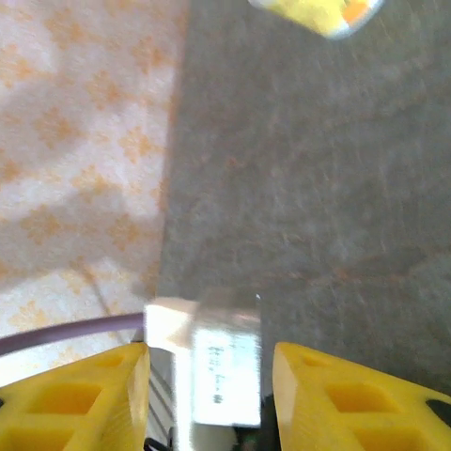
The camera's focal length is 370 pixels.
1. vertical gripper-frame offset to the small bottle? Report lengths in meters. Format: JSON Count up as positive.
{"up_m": 0.087}
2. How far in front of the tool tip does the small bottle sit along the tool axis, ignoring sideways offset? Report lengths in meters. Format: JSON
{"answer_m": 0.195}
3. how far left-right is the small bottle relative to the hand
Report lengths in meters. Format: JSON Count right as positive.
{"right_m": 0.077}
